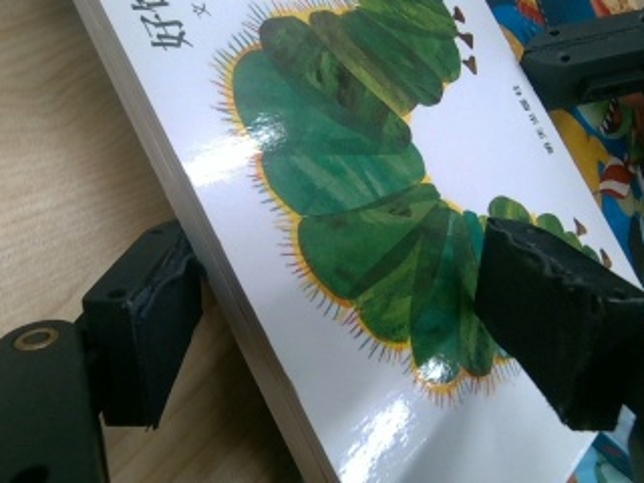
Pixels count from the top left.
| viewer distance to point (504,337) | 9 cm |
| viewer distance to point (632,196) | 20 cm |
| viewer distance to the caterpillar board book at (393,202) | 9 cm |
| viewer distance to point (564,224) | 13 cm |
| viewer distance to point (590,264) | 8 cm |
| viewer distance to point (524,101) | 15 cm |
